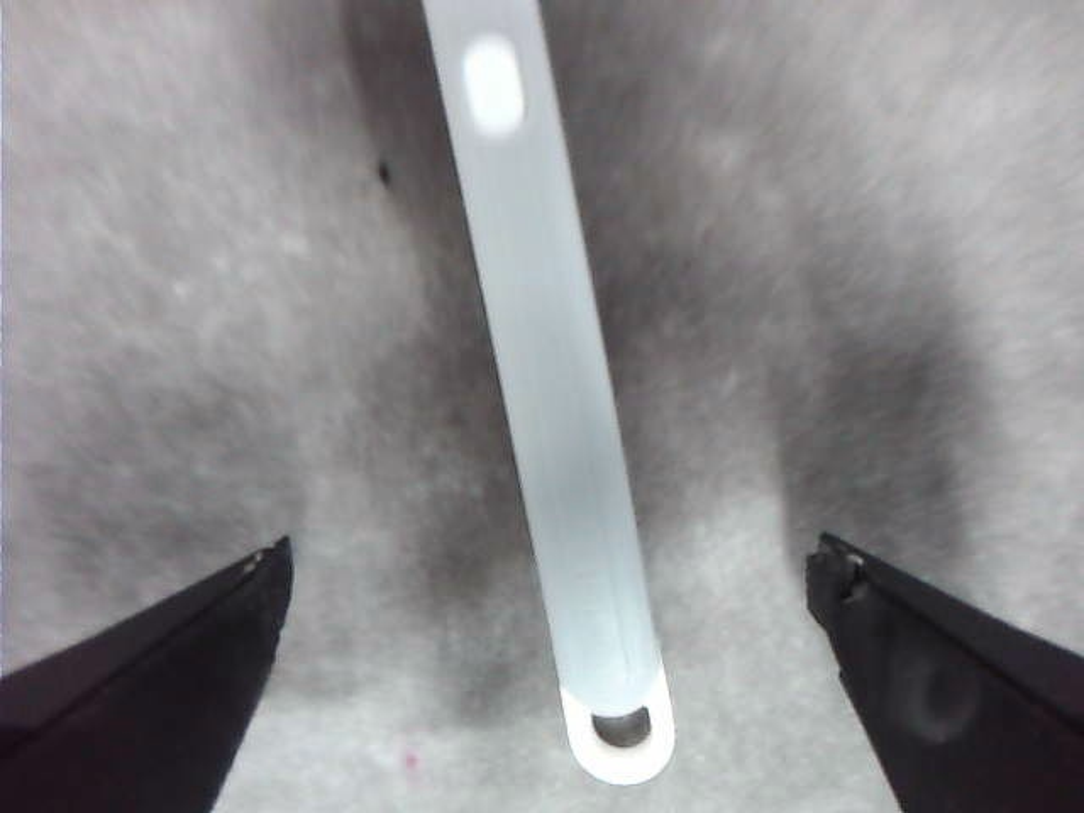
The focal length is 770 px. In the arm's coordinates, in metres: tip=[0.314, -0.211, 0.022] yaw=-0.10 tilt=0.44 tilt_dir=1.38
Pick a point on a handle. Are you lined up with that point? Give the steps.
Handle: at (551, 441)
Spot straight below the gripper: (553, 559)
Gap right in the image ≈ 0.000 m
Gap up in the image ≈ 0.021 m
Image right, in the arm's axes = (cos(yaw), sin(yaw)) = (cos(-0.10), sin(-0.10)) = (0.995, -0.100)
Image up, in the arm's axes = (-sin(yaw), cos(yaw)) = (0.100, 0.995)
Move = gap right × image right + gap up × image up = 0.000 × (0.995, -0.100) + 0.021 × (0.100, 0.995) = (0.002, 0.021) m
Goal = tip + move = (0.314, -0.211) + (0.002, 0.021) = (0.316, -0.190) m
Length of the move = √(0.002² + 0.021²) = 0.021 m
Lined up (within 0.02 m)? 0.021 ≥ 0.02, so no
